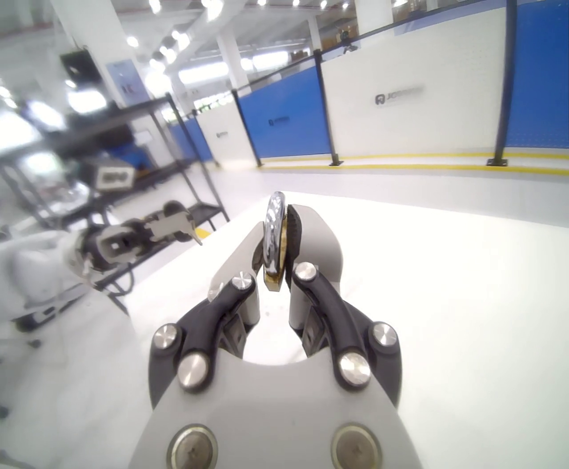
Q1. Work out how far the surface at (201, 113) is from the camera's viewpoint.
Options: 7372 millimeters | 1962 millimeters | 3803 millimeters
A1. 3803 millimeters

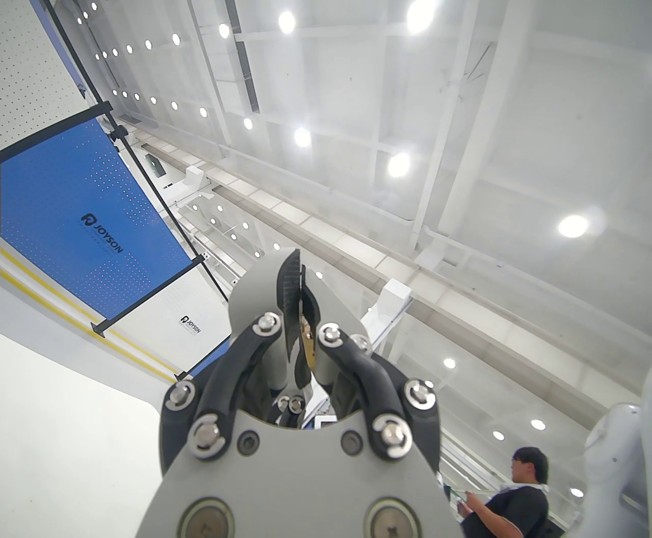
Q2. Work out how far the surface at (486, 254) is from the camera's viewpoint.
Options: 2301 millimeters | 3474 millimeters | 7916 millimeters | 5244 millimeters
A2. 3474 millimeters

